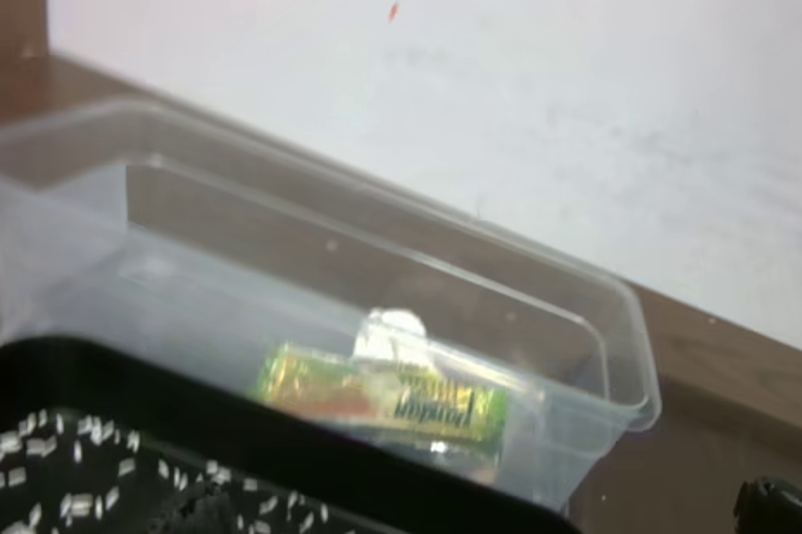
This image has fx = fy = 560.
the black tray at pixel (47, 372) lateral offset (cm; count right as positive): -19.7
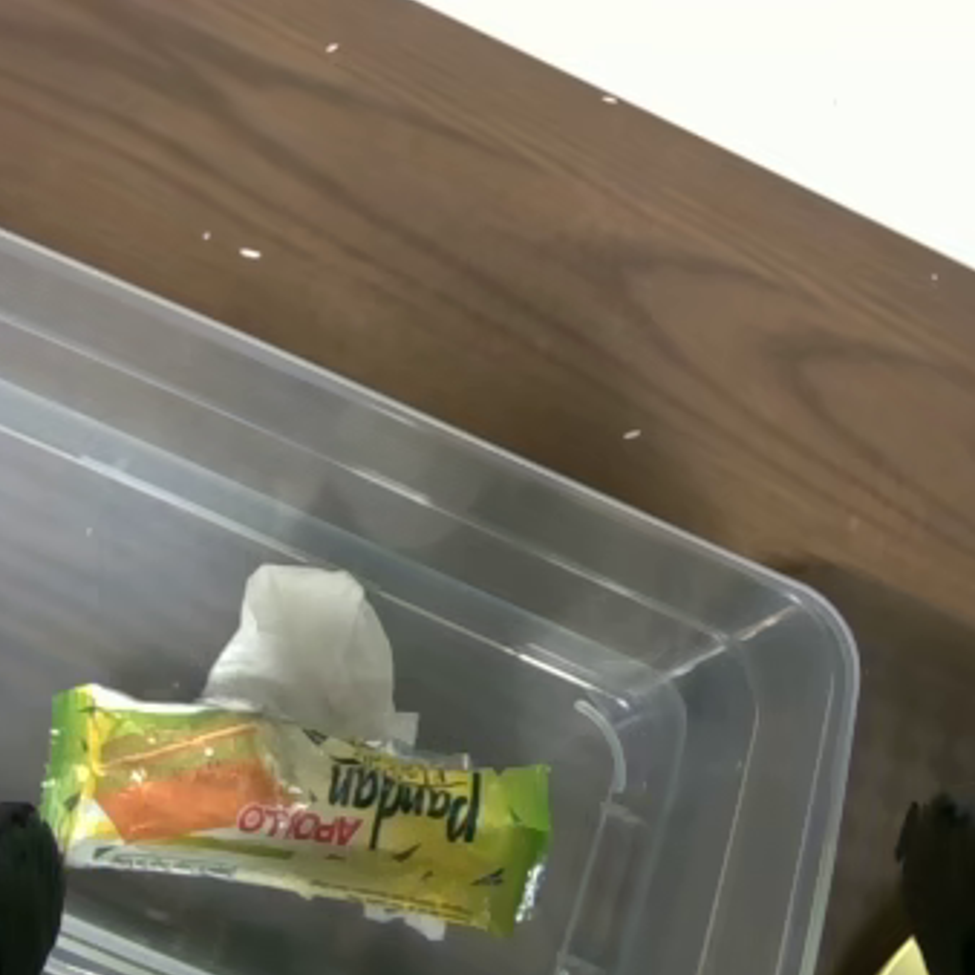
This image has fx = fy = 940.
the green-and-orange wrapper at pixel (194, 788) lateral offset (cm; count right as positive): -7.2
